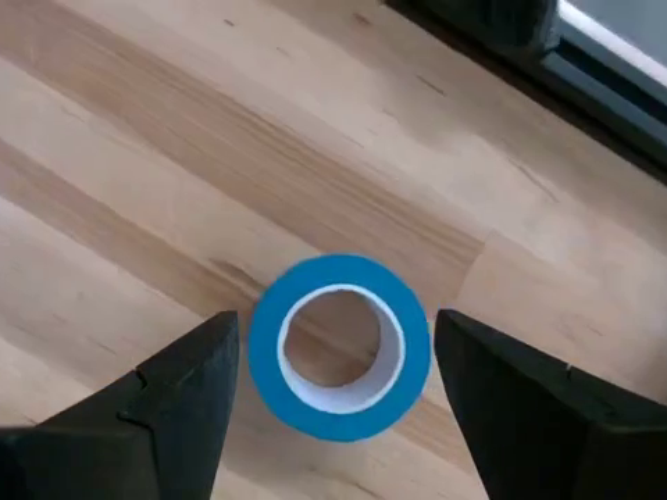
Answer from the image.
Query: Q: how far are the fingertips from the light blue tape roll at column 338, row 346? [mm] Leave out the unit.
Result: 62
